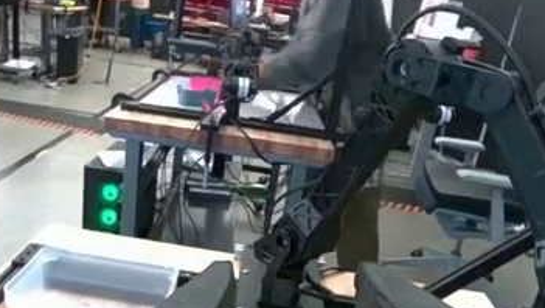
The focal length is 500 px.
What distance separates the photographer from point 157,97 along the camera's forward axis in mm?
1973

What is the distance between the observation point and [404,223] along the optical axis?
3.377 metres

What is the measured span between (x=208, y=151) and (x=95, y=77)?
4.580 m

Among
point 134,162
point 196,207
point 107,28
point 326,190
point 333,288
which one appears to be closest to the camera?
point 326,190

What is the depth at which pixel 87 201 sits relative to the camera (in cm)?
224.4

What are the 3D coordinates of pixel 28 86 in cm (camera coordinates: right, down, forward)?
(-264.1, -72.7, 542.2)

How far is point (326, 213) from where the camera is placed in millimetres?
623

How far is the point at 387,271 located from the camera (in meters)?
0.097

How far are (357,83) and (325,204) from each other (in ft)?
3.298

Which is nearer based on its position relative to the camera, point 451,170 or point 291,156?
point 291,156

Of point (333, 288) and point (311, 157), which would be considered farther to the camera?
point (311, 157)

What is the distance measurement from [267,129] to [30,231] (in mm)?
1545

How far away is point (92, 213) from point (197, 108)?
2.625 feet

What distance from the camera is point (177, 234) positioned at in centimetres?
262.1

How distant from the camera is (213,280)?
3.53 inches

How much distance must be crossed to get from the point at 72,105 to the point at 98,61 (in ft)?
3.658

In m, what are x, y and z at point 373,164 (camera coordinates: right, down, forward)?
(0.116, 0.013, 0.586)

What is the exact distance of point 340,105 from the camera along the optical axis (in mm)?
1614

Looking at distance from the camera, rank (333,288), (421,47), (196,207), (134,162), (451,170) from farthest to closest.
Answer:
1. (196,207)
2. (451,170)
3. (134,162)
4. (333,288)
5. (421,47)

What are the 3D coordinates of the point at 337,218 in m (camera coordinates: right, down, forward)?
(0.082, 0.082, 0.635)

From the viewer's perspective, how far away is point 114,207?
87.13 inches

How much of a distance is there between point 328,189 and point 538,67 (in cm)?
353.5

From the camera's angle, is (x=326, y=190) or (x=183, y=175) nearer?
(x=326, y=190)
